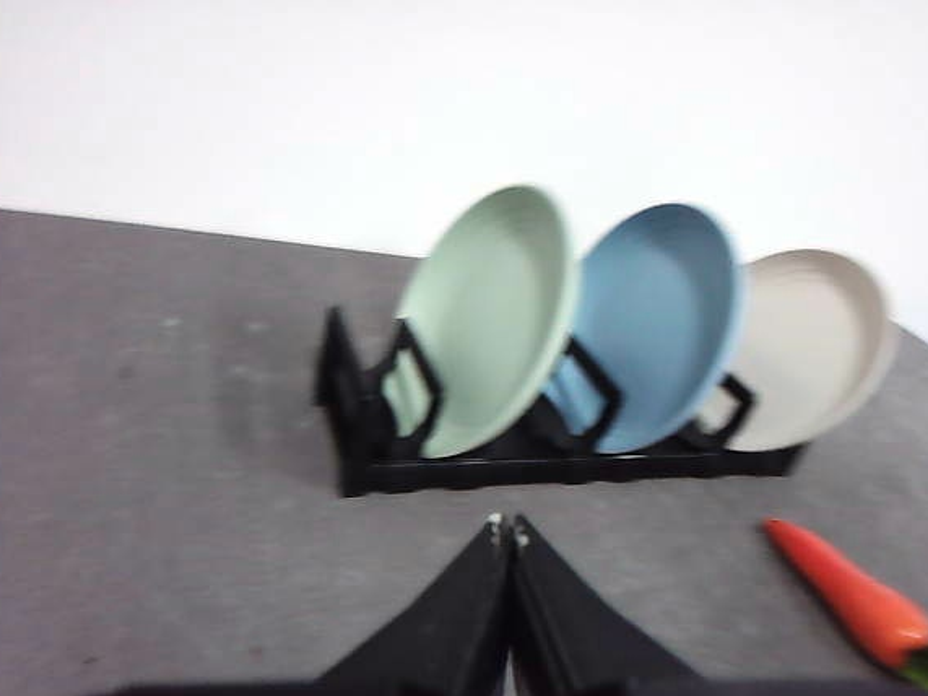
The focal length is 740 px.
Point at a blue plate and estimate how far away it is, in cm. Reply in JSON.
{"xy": [660, 308], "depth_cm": 59.1}
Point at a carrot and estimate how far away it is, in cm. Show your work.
Pixel: (883, 622)
Edge pixels: (856, 641), (890, 587)
Size in pixels = √((890 - 856)² + (641 - 587)²) = 64 px
Actual size ≈ 4.4 cm
Distance = focal length · actual size / size in pixels = 740 · 4.4 / 64 = 50.9 cm
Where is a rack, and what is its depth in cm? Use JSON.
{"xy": [537, 451], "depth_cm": 57.4}
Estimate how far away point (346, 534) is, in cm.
45.8
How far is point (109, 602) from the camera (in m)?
0.373
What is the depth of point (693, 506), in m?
0.586
